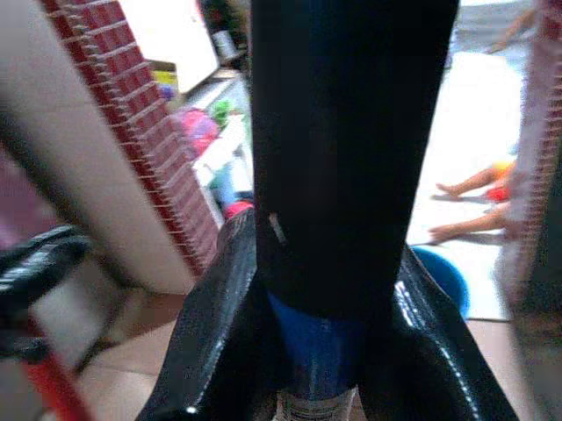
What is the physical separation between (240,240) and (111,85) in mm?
817

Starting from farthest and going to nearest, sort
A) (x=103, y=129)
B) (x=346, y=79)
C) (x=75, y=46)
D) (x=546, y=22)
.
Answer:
(x=103, y=129)
(x=75, y=46)
(x=546, y=22)
(x=346, y=79)

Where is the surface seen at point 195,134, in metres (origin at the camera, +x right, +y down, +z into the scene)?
(-0.271, -0.231, 1.138)

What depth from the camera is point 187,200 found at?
0.995 m

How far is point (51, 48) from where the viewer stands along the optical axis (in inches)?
27.96

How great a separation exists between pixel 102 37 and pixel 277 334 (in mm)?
859

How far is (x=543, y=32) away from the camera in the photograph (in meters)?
0.589

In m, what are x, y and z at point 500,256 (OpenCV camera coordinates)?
(0.563, 0.127, 0.907)

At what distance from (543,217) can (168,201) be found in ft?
2.763

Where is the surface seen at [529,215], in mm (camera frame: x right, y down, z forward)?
(507, 17, 718)

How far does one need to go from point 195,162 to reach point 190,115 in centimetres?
17.5

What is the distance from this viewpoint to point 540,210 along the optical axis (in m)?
0.698

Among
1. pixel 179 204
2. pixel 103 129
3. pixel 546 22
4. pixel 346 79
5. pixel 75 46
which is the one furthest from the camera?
pixel 179 204

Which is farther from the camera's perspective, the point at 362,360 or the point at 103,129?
the point at 103,129

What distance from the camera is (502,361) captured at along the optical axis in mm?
816

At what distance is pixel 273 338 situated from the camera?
0.060 m

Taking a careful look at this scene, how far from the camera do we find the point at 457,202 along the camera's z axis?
1185 mm

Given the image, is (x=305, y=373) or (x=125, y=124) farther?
(x=125, y=124)

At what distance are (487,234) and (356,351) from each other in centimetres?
118.5

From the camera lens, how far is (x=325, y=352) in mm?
62

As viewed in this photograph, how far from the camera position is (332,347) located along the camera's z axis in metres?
0.061

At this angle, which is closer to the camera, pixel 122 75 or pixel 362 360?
pixel 362 360

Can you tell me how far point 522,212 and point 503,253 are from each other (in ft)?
0.558
